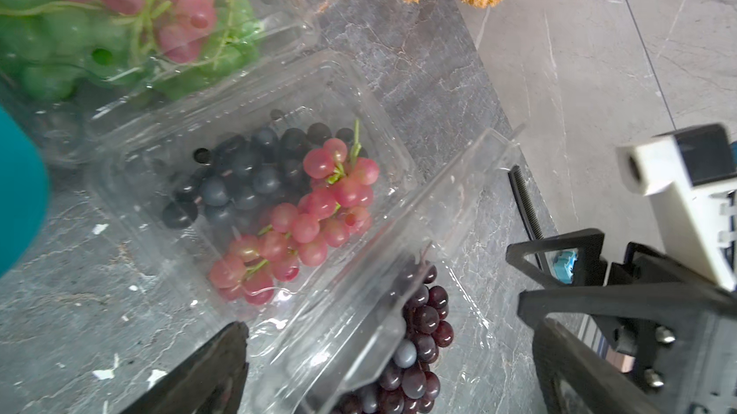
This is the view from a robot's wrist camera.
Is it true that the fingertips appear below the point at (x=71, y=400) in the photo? No.
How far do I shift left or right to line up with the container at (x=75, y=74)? Left 0.167 meters.
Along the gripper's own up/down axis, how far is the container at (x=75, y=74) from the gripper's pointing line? Up 0.063 meters.
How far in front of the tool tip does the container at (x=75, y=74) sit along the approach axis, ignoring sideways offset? 0.098 meters.
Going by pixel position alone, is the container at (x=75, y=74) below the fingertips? No.
